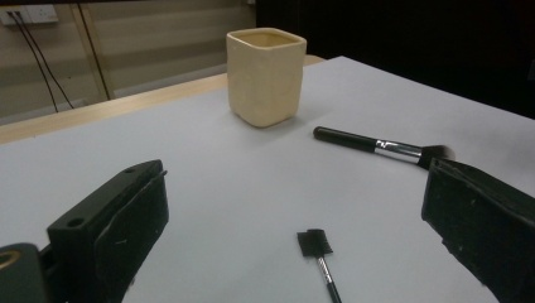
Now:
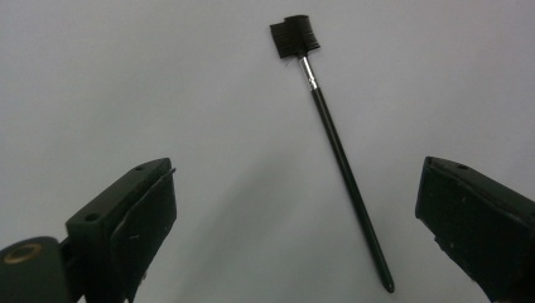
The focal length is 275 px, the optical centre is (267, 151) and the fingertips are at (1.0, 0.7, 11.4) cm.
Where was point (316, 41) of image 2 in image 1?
[329, 247]
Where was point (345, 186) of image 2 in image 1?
out of view
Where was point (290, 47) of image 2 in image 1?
[311, 249]
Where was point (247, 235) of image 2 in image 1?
out of view
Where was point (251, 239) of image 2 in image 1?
out of view
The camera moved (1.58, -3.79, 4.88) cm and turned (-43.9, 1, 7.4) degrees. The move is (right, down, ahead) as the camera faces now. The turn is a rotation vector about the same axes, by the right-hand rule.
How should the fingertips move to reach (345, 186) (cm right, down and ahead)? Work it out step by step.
In image 1: out of view, so can't triangulate
Depth ≈ 15.3 cm
Right of the camera = (x − centre x) × depth / focal length = (345 − 267) × 15.3 / 275 = 4.3 cm
Down from the camera = (y − centre y) × depth / focal length = (186 − 151) × 15.3 / 275 = 1.9 cm
Offset = (right, down, depth) − fingertips = (4.3, 1.9, 15.3) − (1.0, 0.7, 11.4) = (3.3, 1.2, 3.9) cm
Between the fingers? no
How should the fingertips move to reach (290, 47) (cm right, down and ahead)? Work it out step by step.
In image 1: (311, 249)
Lens distortion: small
Corrected for the turn = (311, 249) rotated by (43.9, -1, -7.4) degrees = (306, 21)
Parallax in y = 21 − 47 = -26 px
Pixels from centre = 21 − 151 = -130 px
Depth = (focal length × move down − pixels from centre × move ahead) / parallax = (275 × (-3.79) − (-130) × 4.88) / (-26) = (-1042.25 − (-634.4)) / (-26) = -407.85 / (-26) = 15.7 cm
Right of the camera = (x − centre x) × depth / focal length = (290 − 267) × 15.7 / 275 = 1.3 cm
Down from the camera = (y − centre y) × depth / focal length = (47 − 151) × 15.7 / 275 = -5.9 cm
Offset = (right, down, depth) − fingertips = (1.3, -5.9, 15.7) − (1.0, 0.7, 11.4) = (0.3, -6.6, 4.3) cm
Between the fingers? no
